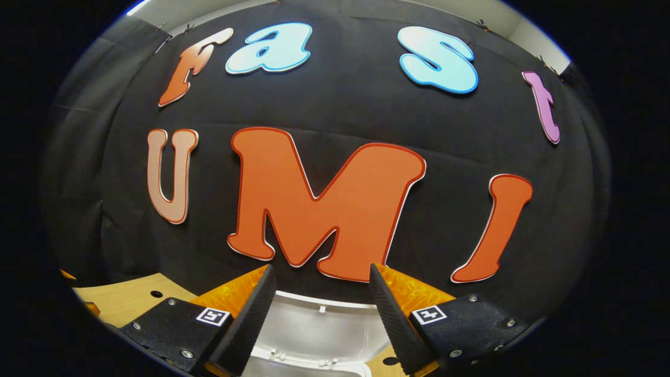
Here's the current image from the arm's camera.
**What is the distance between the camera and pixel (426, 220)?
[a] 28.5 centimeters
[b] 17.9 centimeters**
a

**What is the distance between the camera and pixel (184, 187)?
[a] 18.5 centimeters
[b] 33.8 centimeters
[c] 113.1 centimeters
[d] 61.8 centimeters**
b

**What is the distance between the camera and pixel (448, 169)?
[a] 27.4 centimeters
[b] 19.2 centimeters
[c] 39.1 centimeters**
a

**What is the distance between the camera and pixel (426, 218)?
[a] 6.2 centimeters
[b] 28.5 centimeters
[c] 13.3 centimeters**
b

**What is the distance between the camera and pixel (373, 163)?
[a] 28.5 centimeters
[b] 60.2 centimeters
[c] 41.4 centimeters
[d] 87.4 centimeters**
a

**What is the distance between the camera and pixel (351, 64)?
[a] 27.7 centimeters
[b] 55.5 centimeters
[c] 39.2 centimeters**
a

